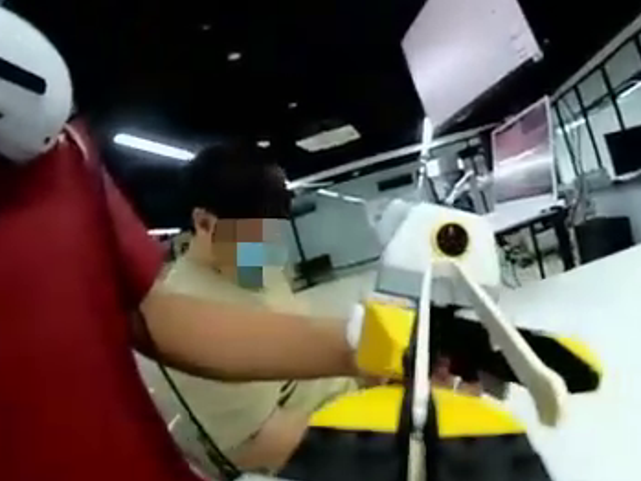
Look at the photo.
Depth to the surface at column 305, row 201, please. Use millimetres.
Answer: 5018 millimetres, roughly.
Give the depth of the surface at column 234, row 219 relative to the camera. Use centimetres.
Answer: It's about 57.4 centimetres away.
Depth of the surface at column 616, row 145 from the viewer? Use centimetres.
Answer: Roughly 194.1 centimetres from the viewpoint.
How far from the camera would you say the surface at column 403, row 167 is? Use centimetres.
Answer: Roughly 479.4 centimetres.
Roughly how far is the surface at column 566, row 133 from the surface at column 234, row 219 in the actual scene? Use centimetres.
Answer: Somewhere around 497.4 centimetres.
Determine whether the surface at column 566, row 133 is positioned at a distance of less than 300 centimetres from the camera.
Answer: No
